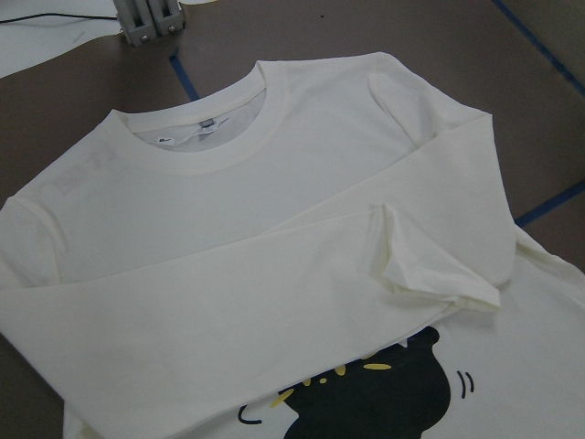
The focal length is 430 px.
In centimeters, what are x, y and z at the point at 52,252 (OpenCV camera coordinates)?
(-22.2, 2.9, 39.2)

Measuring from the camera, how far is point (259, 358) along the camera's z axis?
1.182 ft

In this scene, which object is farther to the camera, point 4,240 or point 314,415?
point 4,240

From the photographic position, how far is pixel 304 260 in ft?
1.299

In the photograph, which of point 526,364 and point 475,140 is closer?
point 526,364

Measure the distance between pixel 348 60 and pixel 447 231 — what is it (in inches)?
8.86

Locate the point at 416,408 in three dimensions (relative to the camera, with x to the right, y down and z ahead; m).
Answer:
(0.102, 0.154, 0.352)

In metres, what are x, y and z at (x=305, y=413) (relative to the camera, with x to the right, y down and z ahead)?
(0.010, 0.157, 0.348)

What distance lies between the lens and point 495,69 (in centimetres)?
49.0

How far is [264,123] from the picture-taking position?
45.2 centimetres

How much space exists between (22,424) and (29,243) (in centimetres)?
15.5

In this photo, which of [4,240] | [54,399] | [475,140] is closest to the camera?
[54,399]

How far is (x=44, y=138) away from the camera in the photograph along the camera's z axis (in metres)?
0.436

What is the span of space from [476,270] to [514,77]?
24.3cm

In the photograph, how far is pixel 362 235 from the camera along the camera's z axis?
40.8 cm

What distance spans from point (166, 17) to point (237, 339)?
353 millimetres

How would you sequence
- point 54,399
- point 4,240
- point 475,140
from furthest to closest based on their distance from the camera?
point 475,140 → point 4,240 → point 54,399

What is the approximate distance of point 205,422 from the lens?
34.2 cm

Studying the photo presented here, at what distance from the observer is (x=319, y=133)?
0.450 metres

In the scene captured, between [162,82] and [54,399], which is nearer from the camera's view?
[54,399]

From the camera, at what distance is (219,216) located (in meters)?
0.411

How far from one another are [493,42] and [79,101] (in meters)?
0.477

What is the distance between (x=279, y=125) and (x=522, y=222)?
26.4 cm
